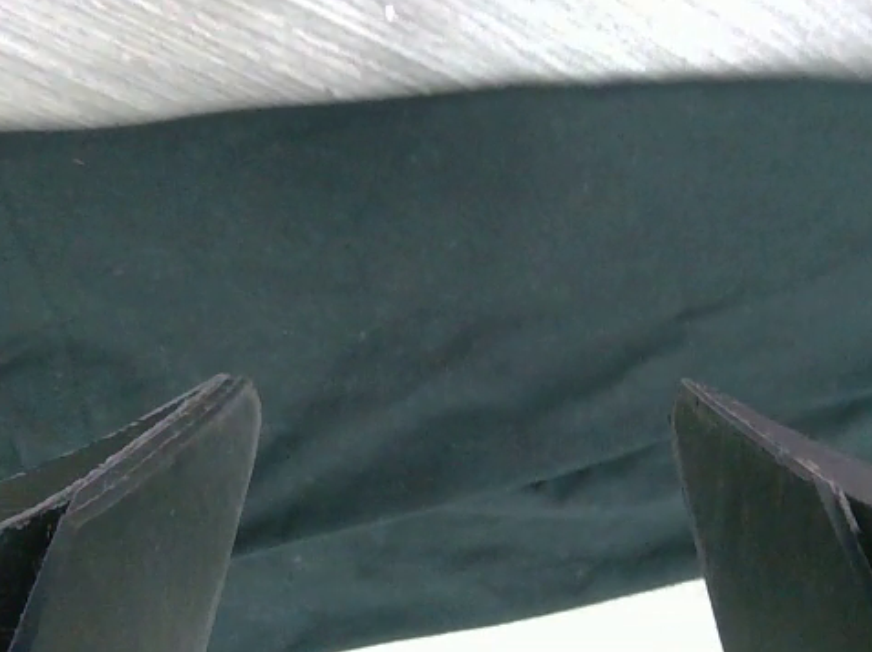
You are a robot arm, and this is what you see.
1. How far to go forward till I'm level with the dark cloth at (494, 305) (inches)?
3.2 inches along the approach axis.
